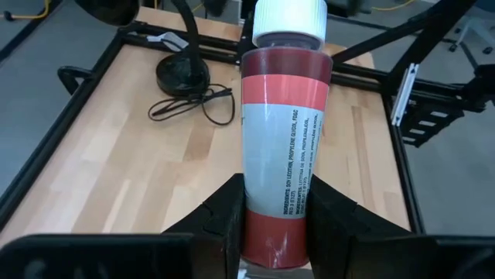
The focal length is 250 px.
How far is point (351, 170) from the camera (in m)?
0.551
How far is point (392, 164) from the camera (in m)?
0.577
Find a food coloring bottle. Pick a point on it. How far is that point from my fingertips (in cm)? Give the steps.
Where the fingertips would meet: at (273, 186), depth ≈ 11.0 cm
Food coloring bottle: at (282, 139), depth ≈ 8.6 cm
Ahead = object depth − fingertip depth = 8.6 − 11.0 = -2.4 cm
Right of the fingertips ≈ 0.1 cm
Down from the fingertips ≈ -2.0 cm
Distance = √(ahead² + right² + down²) = √((-2.4)² + 0.1² + (-2.0)²) = 3.1 cm
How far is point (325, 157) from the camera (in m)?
0.561
